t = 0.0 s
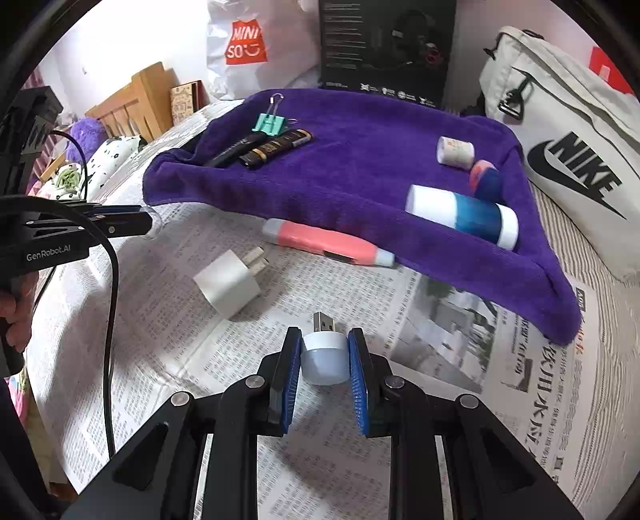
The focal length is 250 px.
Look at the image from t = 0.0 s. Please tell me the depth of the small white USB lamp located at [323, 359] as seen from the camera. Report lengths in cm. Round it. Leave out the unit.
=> 10
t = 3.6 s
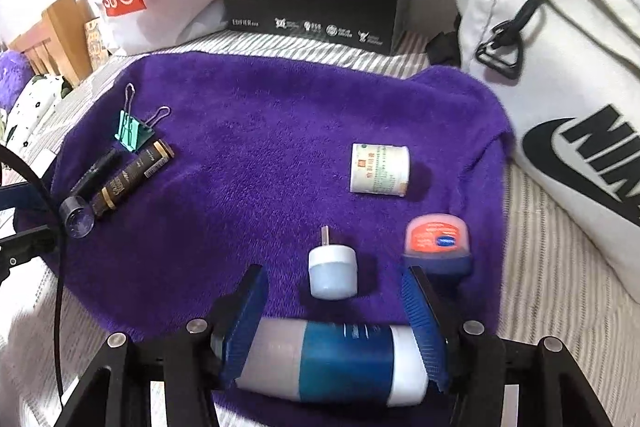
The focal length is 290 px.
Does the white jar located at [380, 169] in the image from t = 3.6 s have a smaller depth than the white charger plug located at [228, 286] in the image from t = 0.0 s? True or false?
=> false
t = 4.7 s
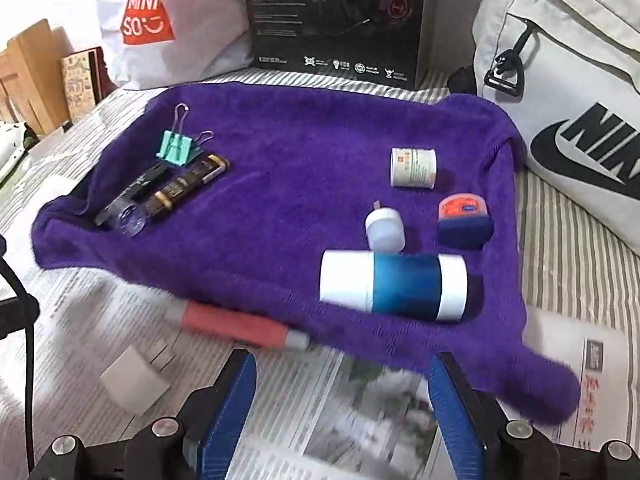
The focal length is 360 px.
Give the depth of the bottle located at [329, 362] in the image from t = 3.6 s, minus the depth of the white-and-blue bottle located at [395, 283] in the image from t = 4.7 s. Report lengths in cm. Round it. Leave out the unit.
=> -9
